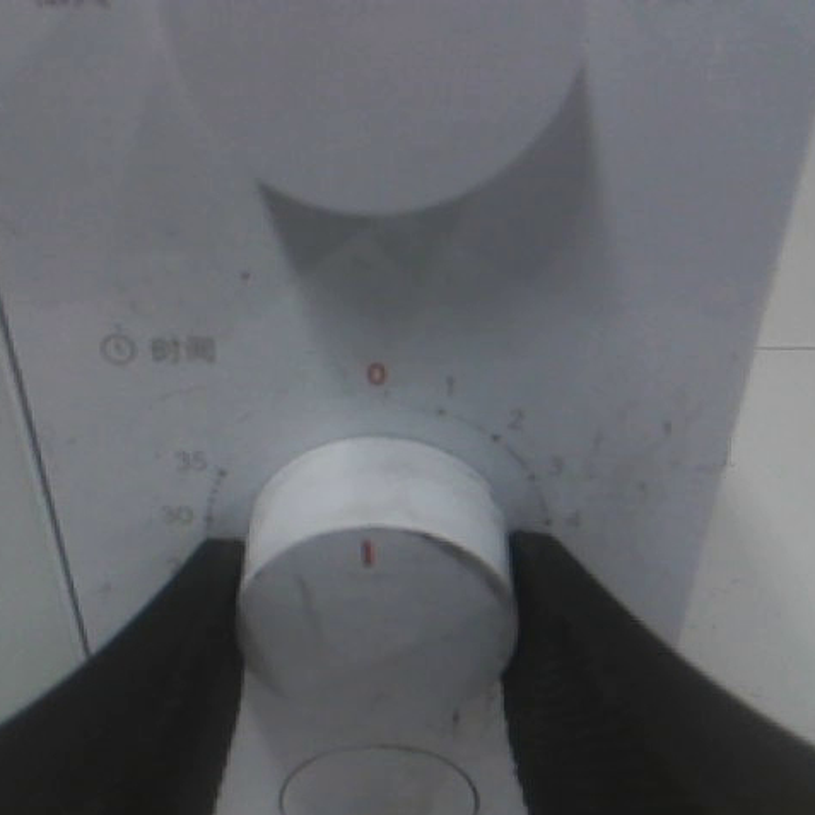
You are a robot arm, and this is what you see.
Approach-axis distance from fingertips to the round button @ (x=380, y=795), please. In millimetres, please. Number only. 15
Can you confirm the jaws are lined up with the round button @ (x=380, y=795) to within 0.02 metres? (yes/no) No
